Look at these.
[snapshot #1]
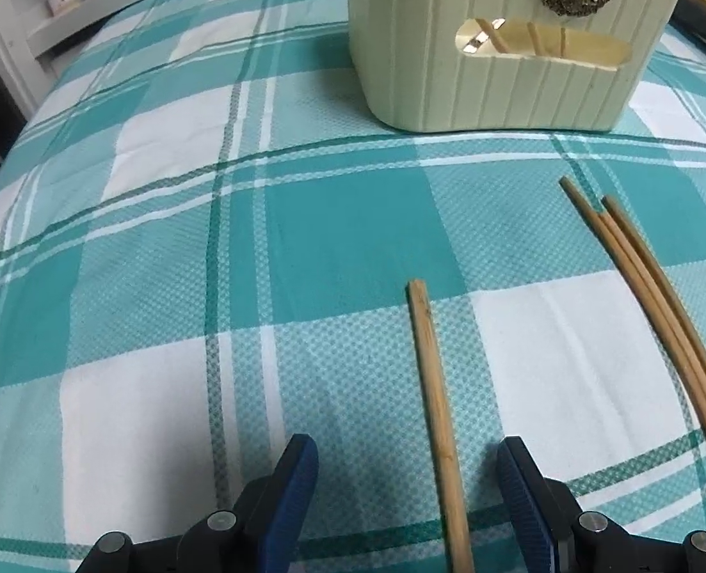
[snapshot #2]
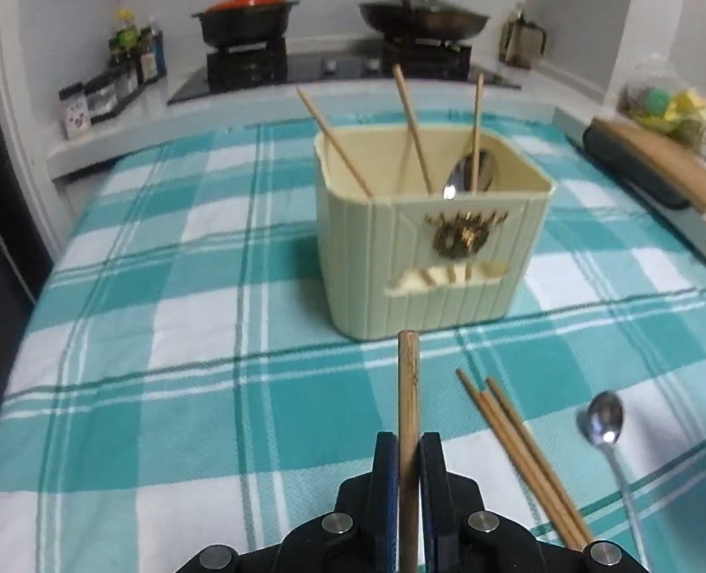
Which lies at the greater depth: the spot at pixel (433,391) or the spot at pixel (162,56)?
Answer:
spot at pixel (162,56)
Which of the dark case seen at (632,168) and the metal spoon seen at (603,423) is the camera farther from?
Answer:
dark case
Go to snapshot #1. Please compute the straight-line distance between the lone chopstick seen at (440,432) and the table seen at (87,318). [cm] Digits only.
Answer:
16
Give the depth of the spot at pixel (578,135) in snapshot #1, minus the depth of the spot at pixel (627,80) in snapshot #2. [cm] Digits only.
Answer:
-54
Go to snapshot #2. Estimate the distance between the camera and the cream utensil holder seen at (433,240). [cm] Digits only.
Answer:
24
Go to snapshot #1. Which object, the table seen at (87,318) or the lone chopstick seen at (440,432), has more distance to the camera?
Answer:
table
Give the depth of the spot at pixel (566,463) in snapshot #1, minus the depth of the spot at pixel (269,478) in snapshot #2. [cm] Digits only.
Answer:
-12
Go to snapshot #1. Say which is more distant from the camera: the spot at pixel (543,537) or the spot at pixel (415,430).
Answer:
spot at pixel (415,430)
